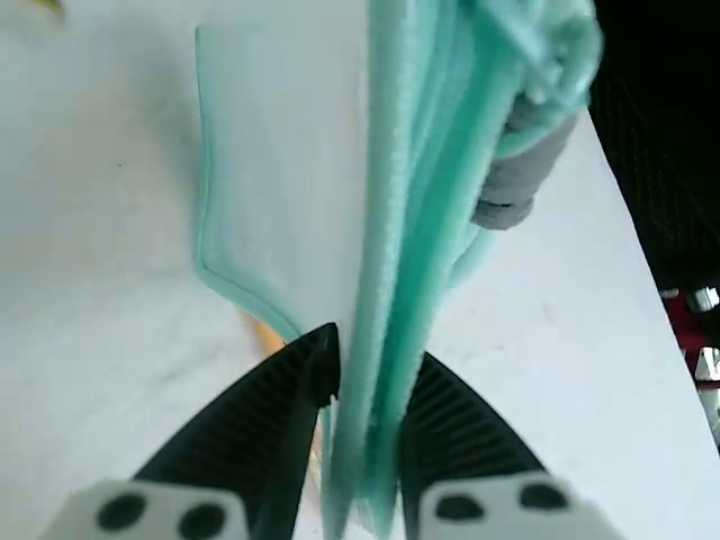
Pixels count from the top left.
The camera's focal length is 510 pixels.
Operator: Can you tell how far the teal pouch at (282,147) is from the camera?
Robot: around 197 mm
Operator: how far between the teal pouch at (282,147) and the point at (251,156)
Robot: around 13 mm
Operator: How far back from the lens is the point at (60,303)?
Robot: around 222 mm
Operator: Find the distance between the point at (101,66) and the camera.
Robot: around 246 mm
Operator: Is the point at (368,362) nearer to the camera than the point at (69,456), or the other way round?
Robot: the point at (368,362)
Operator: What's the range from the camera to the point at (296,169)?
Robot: around 196 mm
